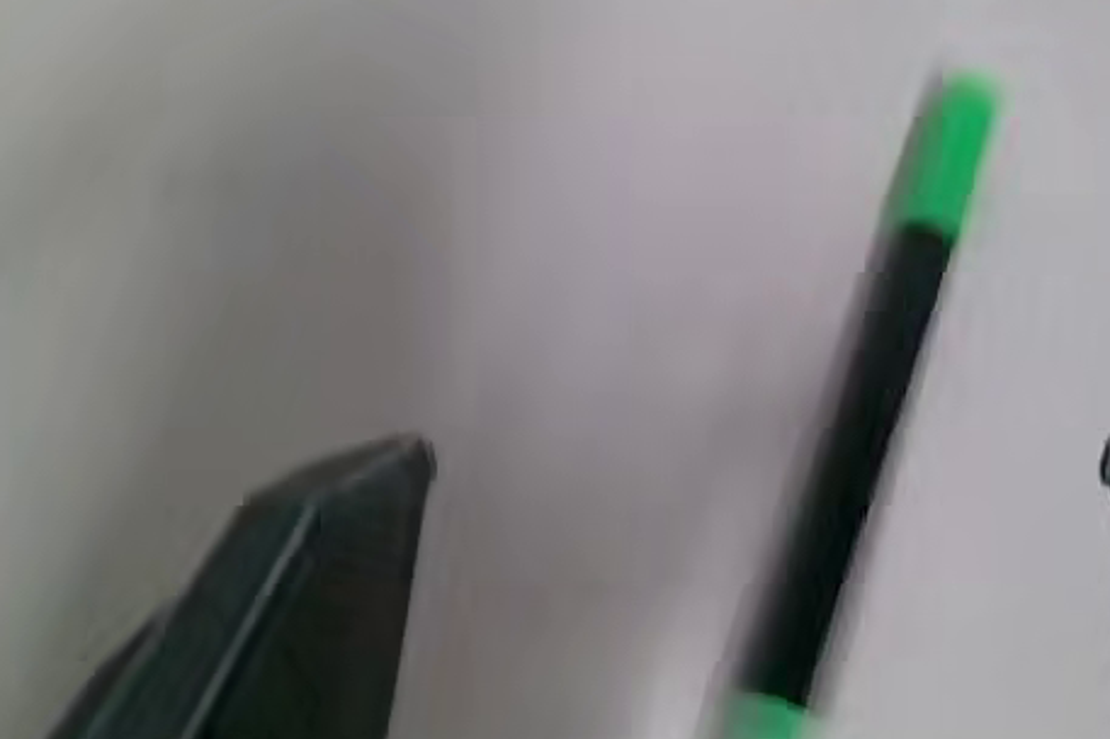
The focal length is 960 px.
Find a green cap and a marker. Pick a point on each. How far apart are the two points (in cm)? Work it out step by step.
Green cap: pixel (941, 156), depth ≈ 17.6 cm
Marker: pixel (763, 728), depth ≈ 14.0 cm
Offset in the image plane ≈ 10.0 cm
Depth offset = 17.6 - 14.0 = 3.6 cm
Total distance = sqrt(offset in the image plane^2 + depth offset^2) = sqrt(10.0^2 + 3.6^2) = 10.6 cm
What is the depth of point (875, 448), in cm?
15.7
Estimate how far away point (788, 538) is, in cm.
15.0
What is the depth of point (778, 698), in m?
0.142
